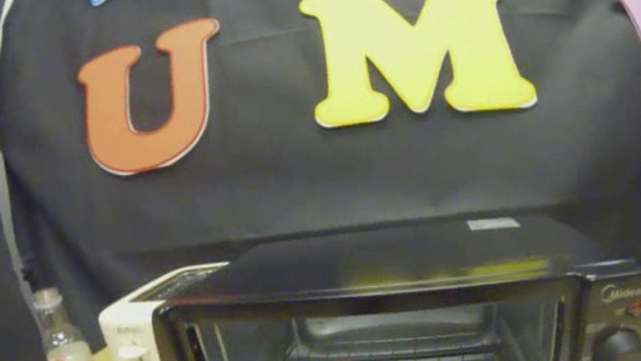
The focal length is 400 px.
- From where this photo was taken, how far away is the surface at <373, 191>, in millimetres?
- about 626 mm
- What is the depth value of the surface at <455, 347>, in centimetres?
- about 38.6 cm
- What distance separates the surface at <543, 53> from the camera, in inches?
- about 22.4 in
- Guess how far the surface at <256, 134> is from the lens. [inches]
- about 26.3 in
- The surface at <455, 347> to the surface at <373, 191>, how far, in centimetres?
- about 31.1 cm
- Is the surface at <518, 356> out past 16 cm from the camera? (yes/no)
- yes
